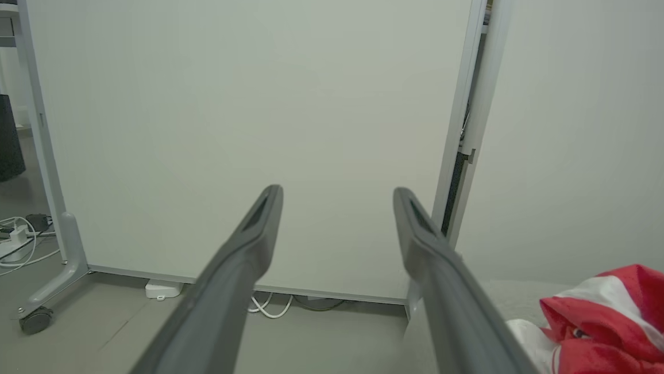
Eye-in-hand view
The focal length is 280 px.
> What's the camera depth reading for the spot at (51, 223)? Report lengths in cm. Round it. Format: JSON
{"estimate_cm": 109}
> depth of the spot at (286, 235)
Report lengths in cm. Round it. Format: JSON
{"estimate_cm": 72}
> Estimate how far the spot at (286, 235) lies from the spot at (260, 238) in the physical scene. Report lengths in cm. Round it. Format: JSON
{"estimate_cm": 65}
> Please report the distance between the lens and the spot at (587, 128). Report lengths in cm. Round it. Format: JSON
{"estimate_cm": 56}
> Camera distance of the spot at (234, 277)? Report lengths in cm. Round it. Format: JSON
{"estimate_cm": 7}
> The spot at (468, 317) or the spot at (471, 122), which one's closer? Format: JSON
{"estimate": "spot at (468, 317)"}
